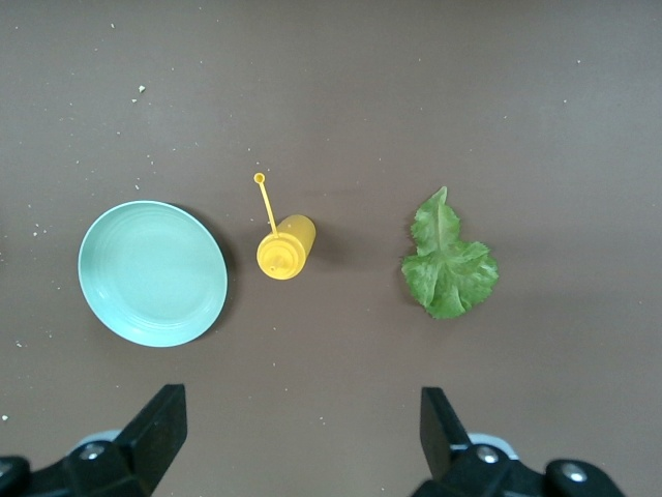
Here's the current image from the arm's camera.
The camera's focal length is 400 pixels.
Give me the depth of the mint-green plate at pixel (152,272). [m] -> 0.540
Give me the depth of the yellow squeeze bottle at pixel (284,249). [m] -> 0.376
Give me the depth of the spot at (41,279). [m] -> 0.554
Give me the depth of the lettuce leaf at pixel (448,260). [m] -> 0.518
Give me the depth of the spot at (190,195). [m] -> 0.523
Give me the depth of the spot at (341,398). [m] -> 0.577
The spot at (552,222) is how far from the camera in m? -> 0.514
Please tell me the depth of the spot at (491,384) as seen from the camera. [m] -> 0.565
